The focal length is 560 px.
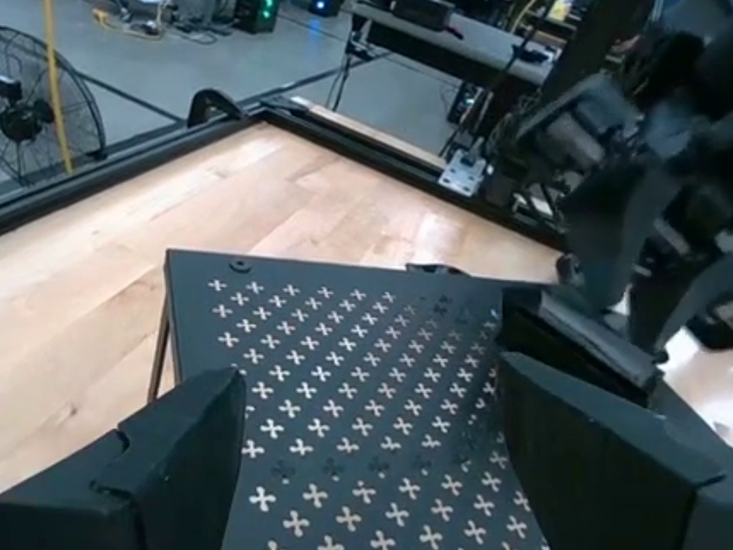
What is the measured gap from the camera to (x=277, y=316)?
0.726ft

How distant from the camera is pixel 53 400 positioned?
32.3 cm

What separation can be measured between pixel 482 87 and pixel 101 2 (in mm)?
4296

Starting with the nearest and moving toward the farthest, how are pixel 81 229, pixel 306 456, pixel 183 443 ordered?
1. pixel 183 443
2. pixel 306 456
3. pixel 81 229

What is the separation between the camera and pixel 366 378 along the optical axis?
0.210 metres

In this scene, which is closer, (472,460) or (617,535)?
(617,535)

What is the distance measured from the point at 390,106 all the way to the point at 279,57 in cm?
150.6

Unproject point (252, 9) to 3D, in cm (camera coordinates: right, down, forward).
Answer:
(-106.6, -246.0, 502.5)

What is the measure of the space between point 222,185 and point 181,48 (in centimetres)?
391.2

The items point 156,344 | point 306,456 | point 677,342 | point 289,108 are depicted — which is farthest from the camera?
point 289,108

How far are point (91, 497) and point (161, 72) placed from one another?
386.6 cm

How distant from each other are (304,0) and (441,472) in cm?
610.2

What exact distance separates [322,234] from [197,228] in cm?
13.7

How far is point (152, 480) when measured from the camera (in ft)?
0.200

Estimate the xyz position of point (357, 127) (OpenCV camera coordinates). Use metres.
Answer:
(-0.016, -0.245, 0.920)

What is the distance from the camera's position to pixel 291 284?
24.3cm

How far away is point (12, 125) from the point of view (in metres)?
1.639

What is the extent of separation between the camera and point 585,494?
0.260 feet

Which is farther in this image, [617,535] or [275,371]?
[275,371]

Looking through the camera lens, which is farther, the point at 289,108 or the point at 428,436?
the point at 289,108

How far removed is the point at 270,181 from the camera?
667 millimetres

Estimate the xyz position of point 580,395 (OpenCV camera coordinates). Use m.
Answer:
(0.032, 0.018, 0.087)

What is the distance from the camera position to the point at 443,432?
203 mm
